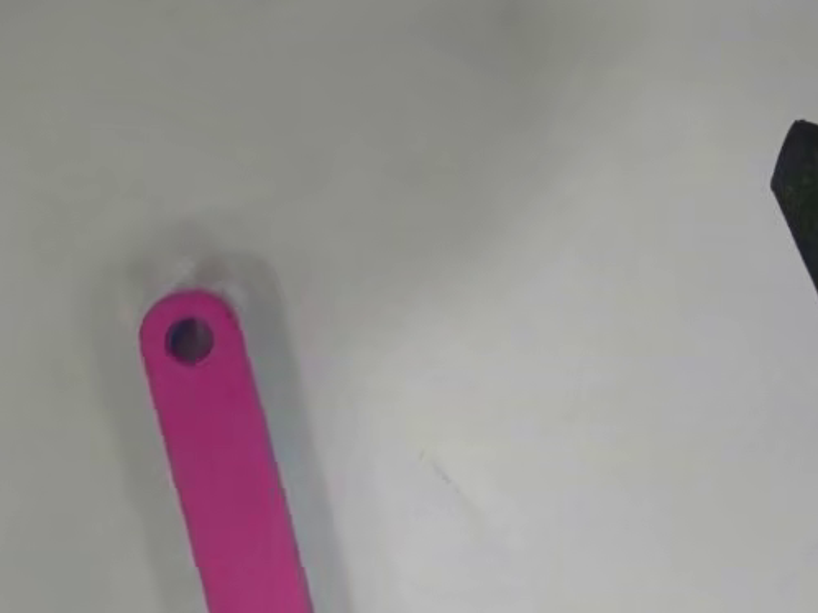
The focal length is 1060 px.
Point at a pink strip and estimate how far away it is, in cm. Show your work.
Location: (209, 411)
Edges: (193, 550), (290, 525)
Apparent span = √((290 − 193)² + (550 − 525)²) = 100 px
Physical span ≈ 2.0 cm
Depth = focal length × physical span ÷ apparent span = 1060 × 2.0 ÷ 100 = 21.2 cm
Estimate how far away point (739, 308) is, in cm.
21.8
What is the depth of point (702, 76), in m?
0.21
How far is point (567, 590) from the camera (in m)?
0.23
